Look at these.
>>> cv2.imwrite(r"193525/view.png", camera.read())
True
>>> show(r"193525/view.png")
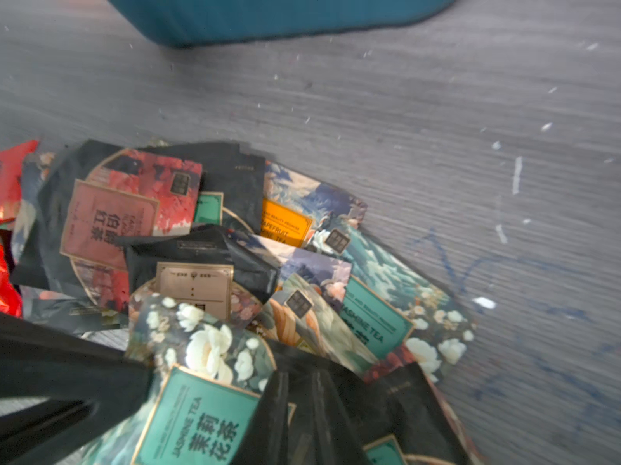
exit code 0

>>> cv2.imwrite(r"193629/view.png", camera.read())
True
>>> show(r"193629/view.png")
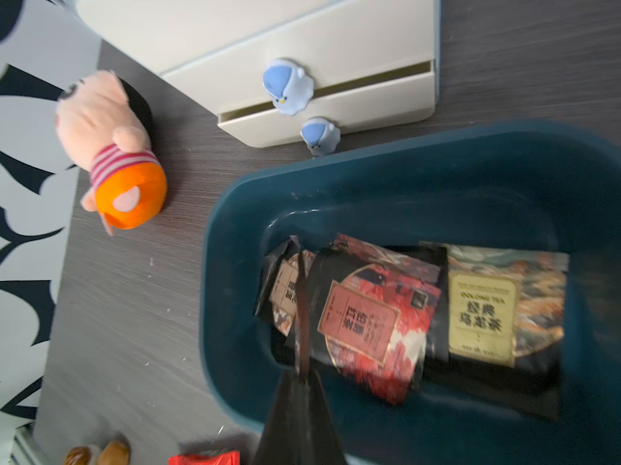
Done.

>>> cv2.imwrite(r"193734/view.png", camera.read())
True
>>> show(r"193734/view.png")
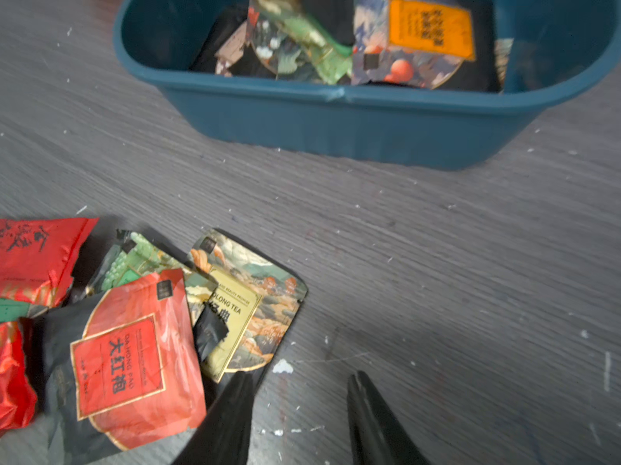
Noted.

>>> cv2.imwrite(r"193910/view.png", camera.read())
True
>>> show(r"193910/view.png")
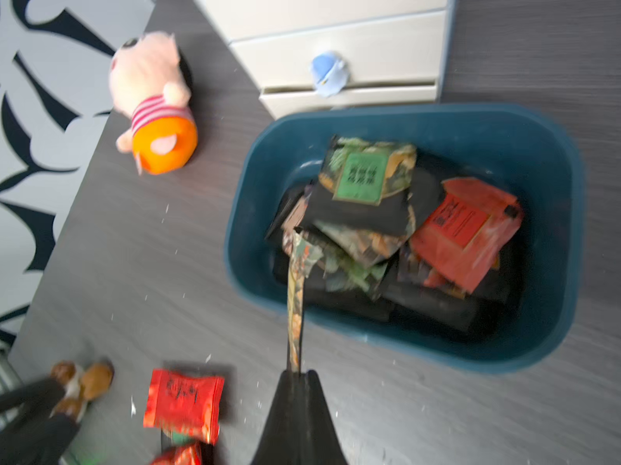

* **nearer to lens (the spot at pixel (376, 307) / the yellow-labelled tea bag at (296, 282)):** yellow-labelled tea bag at (296, 282)
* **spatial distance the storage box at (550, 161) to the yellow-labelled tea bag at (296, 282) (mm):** 183
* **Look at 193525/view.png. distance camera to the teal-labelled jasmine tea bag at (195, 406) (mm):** 90
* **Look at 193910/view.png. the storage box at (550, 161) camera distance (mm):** 170
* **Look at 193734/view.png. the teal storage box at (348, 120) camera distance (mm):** 134
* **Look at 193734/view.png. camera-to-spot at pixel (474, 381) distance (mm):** 125
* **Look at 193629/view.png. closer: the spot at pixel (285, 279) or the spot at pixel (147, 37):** spot at pixel (147, 37)
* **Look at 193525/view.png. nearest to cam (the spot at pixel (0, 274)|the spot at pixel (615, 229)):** spot at pixel (615, 229)
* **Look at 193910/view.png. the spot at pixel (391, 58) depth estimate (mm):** 193
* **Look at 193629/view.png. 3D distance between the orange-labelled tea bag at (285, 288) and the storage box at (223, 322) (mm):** 53
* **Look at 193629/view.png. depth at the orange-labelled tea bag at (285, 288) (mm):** 214
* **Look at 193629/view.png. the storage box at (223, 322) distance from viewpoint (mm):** 199
